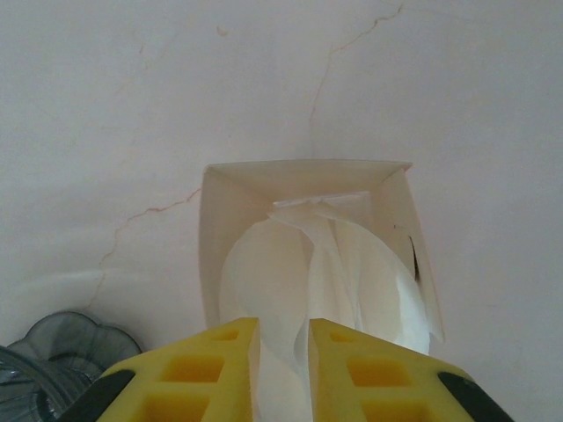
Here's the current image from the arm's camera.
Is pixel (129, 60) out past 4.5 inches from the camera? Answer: yes
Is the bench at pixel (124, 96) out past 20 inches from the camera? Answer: no
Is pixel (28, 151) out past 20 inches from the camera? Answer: no
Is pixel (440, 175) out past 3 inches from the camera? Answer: yes
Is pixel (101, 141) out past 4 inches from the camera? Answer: yes
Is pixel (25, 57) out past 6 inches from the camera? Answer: yes
